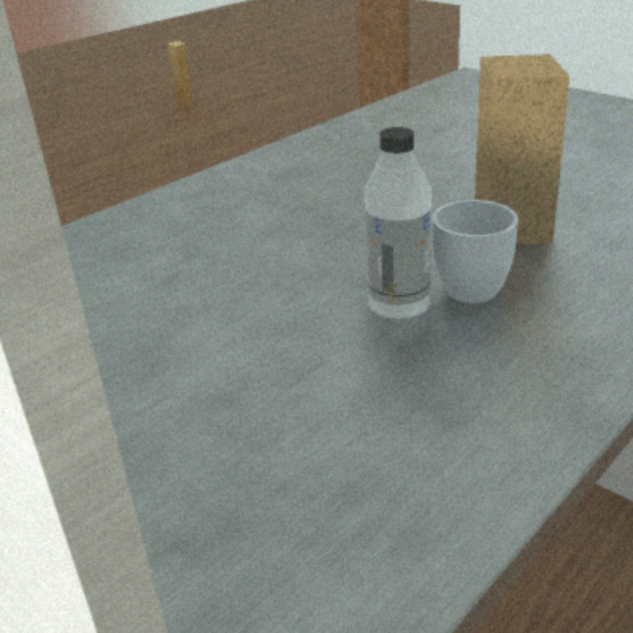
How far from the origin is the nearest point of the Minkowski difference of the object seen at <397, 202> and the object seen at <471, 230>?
around 0.5 centimeters
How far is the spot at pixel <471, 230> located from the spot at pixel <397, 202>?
around 13.4 centimeters
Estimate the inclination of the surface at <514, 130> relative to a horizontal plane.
around 90°
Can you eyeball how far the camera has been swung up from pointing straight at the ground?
around 58°
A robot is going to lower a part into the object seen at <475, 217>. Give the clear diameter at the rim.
around 7.3 centimeters
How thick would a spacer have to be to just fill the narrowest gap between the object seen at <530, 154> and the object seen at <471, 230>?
around 5.7 centimeters
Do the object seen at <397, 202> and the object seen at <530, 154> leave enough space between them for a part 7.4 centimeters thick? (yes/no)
yes
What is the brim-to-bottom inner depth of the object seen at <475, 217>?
around 7.1 centimeters
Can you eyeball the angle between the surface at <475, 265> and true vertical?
around 6°
